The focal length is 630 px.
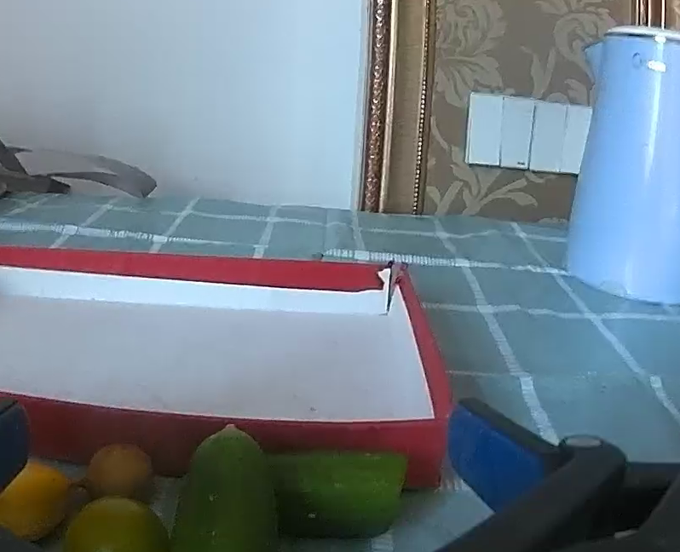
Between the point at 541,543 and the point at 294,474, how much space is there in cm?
15.6

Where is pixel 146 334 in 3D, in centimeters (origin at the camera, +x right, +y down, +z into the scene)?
(-11.6, 3.6, 37.1)

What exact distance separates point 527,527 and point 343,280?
0.362 metres

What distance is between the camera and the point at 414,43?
74.2cm

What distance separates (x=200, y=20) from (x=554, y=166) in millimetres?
518

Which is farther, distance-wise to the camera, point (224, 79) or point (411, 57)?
point (224, 79)

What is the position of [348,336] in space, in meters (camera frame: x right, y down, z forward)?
(0.005, 0.038, 0.394)

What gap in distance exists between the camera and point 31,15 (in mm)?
792

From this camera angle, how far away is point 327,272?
0.431m

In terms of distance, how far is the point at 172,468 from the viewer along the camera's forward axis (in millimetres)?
247

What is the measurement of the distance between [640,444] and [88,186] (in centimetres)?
71.3

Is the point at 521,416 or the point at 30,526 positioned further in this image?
the point at 521,416

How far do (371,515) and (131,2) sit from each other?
805 mm

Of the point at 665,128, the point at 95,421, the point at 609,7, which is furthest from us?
the point at 609,7

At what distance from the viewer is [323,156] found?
34.54 inches

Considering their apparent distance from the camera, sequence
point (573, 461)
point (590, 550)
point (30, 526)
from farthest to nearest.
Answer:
1. point (30, 526)
2. point (573, 461)
3. point (590, 550)

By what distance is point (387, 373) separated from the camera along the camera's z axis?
0.352m

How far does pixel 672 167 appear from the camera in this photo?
495 mm

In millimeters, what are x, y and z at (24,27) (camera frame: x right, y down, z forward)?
(-453, -366, 796)

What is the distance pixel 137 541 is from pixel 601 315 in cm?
40.7

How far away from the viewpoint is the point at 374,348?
1.248 ft

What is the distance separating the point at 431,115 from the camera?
77.7cm

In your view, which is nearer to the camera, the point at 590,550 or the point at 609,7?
the point at 590,550
